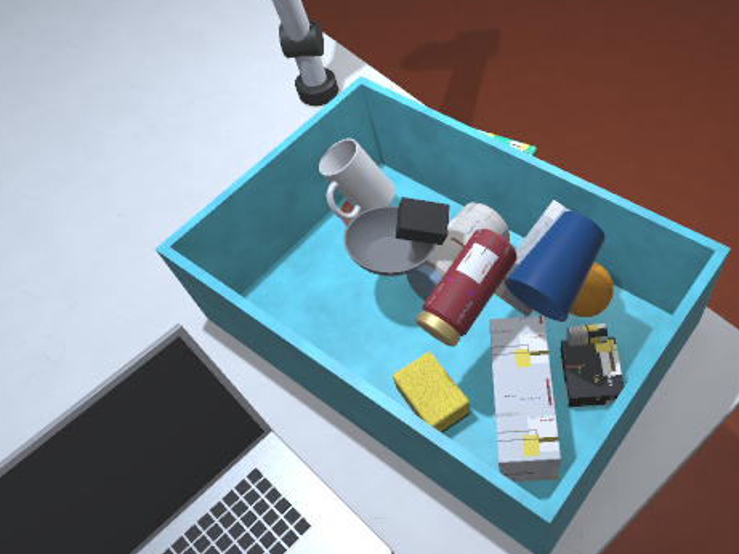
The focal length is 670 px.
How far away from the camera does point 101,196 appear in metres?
1.246

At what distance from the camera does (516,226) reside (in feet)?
3.319

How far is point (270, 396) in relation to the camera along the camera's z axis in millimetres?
949

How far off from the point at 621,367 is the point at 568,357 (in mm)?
79

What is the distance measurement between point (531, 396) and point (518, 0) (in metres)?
2.012

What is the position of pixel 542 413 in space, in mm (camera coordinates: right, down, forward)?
(207, 164, 771)

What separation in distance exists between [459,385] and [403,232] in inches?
8.64

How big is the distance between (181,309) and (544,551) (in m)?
0.645

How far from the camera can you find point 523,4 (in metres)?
2.389

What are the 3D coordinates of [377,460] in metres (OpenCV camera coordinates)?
(0.012, 0.238, 0.862)

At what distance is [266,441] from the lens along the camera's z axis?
2.943 feet

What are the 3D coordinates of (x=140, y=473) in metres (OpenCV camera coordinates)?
(-0.258, 0.226, 0.804)

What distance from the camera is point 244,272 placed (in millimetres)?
1041

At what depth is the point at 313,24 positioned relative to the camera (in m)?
1.187

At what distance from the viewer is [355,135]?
3.553 feet

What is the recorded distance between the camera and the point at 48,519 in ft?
2.484
